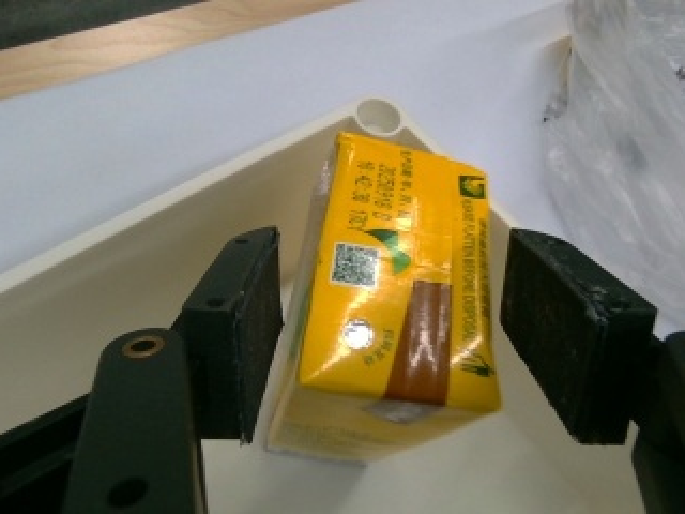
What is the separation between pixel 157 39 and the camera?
0.959ft

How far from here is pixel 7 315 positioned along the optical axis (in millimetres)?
116

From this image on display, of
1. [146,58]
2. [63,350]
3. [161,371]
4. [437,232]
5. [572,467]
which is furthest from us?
[146,58]

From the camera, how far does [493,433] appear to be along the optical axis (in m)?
0.197

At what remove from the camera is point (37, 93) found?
243 millimetres

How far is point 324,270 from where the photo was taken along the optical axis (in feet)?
0.319

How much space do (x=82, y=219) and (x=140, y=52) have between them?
4.99 inches

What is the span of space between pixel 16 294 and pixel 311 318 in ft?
0.250

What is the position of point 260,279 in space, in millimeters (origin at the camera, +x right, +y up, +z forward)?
(-15, -4, 87)

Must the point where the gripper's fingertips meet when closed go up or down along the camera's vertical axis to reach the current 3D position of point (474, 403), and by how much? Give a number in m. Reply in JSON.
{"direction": "down", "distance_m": 0.027}

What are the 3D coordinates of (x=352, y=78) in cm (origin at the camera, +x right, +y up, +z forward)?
(0.6, 11.0, 28.5)

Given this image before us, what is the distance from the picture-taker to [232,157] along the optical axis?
24.5 cm

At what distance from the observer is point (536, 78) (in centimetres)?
31.4

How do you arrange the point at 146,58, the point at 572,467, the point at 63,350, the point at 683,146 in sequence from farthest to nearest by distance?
the point at 146,58 > the point at 683,146 > the point at 572,467 > the point at 63,350

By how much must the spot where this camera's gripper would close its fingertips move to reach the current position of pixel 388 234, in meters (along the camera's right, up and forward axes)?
(-0.001, 0.007, -0.008)

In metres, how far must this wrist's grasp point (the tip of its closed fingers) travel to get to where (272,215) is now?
0.069

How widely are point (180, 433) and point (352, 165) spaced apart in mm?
74

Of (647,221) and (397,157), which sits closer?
(397,157)

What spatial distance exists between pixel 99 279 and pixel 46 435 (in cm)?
7.3

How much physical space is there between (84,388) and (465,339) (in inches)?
5.58

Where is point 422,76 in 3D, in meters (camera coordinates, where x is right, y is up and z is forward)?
(0.051, 0.116, 0.296)

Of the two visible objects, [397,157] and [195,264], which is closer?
[397,157]

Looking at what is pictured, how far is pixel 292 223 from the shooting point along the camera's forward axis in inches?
7.14

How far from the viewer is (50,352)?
0.139 metres

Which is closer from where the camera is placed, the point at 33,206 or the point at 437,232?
the point at 437,232

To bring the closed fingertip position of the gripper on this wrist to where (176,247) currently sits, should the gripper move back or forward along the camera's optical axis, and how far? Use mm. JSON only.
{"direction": "forward", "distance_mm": 32}

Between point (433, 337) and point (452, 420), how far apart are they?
1.9cm
